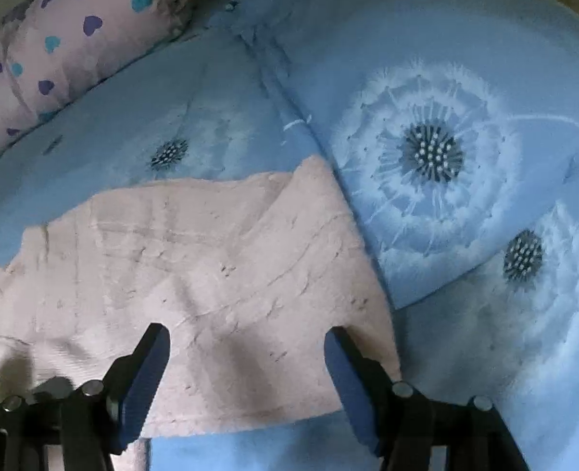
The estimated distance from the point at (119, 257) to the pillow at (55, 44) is 0.53 meters.
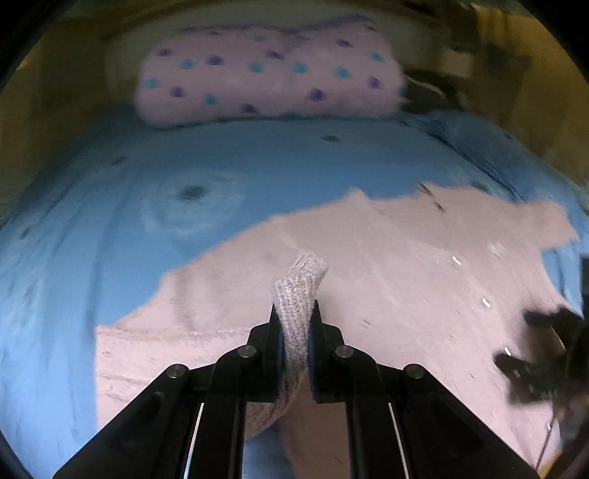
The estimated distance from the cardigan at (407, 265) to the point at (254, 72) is 0.60 meters.
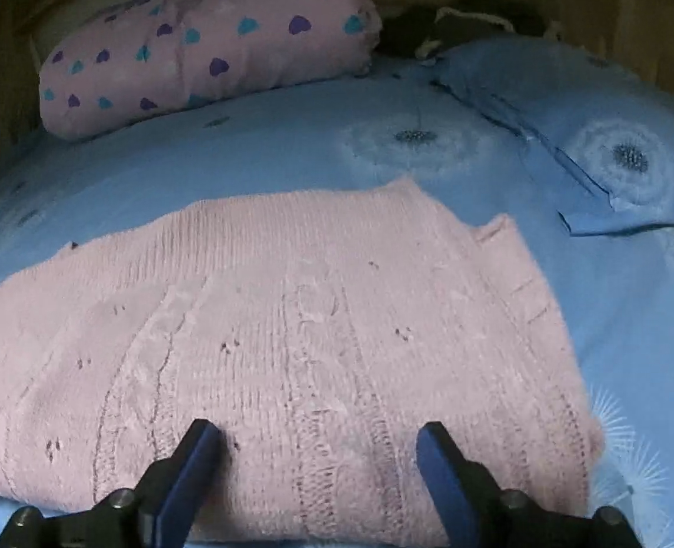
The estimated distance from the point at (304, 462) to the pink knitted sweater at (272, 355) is 0.05 meters.
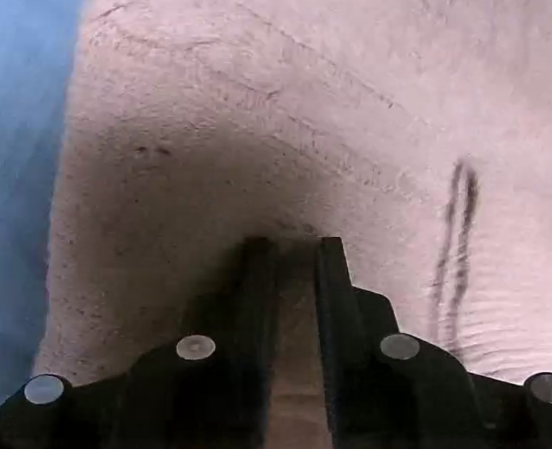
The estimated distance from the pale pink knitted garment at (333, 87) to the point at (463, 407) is 0.10 meters.
